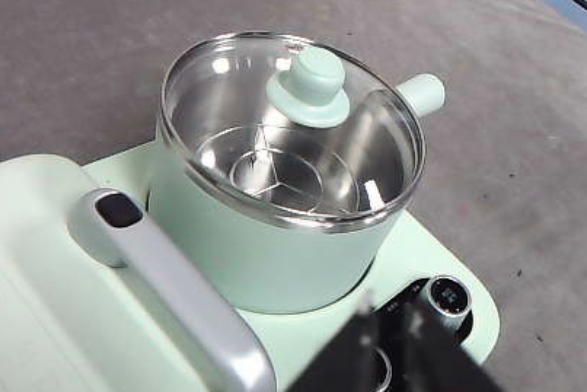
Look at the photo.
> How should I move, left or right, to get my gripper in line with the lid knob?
Left, as far as I can tell.
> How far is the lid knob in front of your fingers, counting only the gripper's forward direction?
Around 9.8 inches to go.
